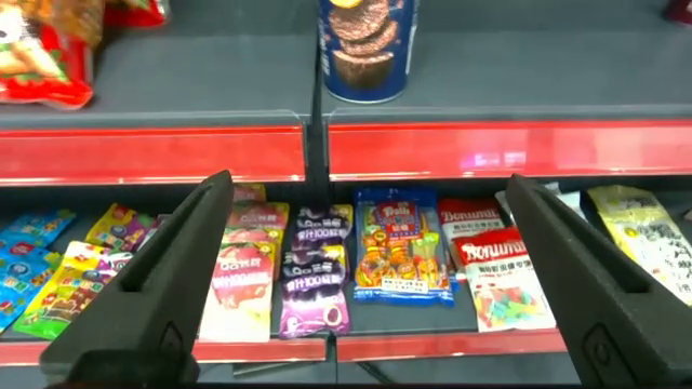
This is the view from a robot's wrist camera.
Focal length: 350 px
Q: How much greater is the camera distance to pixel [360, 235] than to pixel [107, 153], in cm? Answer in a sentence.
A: Seen from the camera, pixel [360, 235] lies further off than pixel [107, 153] by about 38.1 centimetres.
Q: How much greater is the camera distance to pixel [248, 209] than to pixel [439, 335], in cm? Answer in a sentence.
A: Seen from the camera, pixel [248, 209] lies further off than pixel [439, 335] by about 14.3 centimetres.
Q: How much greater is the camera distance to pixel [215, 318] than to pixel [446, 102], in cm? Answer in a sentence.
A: Seen from the camera, pixel [215, 318] lies further off than pixel [446, 102] by about 30.7 centimetres.
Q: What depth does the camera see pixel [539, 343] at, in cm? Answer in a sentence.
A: The camera sees pixel [539, 343] at a depth of 57.0 centimetres.
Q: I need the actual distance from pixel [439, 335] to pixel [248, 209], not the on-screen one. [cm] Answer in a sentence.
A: Measured point to point, pixel [439, 335] and pixel [248, 209] are 41.6 centimetres apart.
